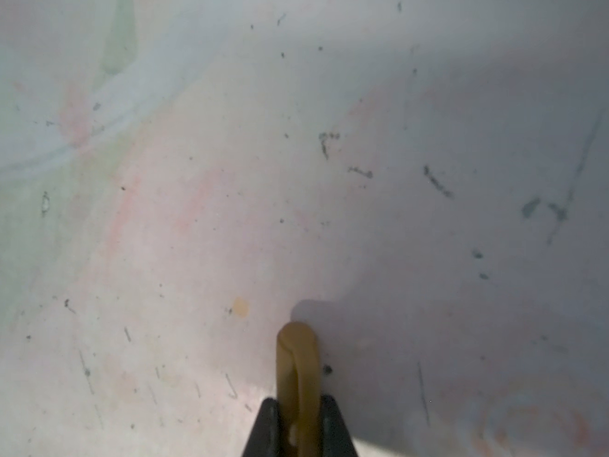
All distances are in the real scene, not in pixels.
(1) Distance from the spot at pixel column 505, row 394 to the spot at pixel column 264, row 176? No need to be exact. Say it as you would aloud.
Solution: Nine centimetres.
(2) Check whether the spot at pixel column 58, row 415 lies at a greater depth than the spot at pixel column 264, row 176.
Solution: Yep.
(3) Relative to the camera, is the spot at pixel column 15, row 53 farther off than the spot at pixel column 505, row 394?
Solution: Yep.
